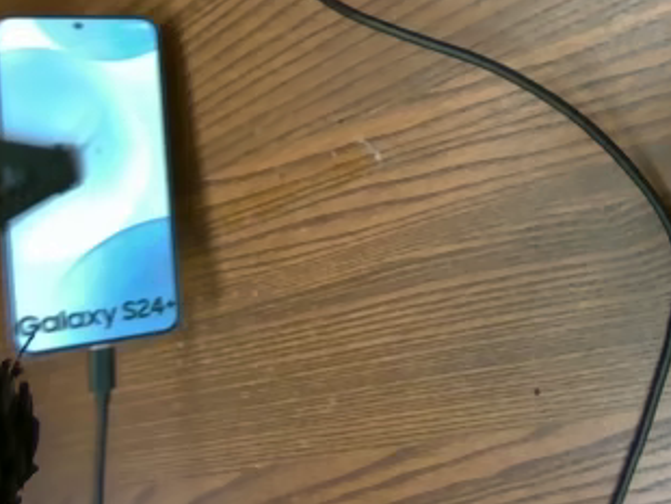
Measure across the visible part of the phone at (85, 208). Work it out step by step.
Real size ≈ 15.5 cm
Edges: (74, 18), (94, 344)
Size in pixels = √((94 − 74)² + (344 − 18)²) = 327 px
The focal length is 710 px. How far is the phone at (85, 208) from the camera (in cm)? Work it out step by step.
Distance from the camera = focal length × real size ÷ size in pixels = 710 × 15.5 ÷ 327 = 33.7 cm
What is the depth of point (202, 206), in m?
0.381
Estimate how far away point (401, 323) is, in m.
0.345
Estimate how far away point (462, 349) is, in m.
0.334
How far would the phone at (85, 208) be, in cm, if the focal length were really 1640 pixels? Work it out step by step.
Distance from the camera = focal length × real size ÷ size in pixels = 1640 × 15.5 ÷ 327 = 77.7 cm
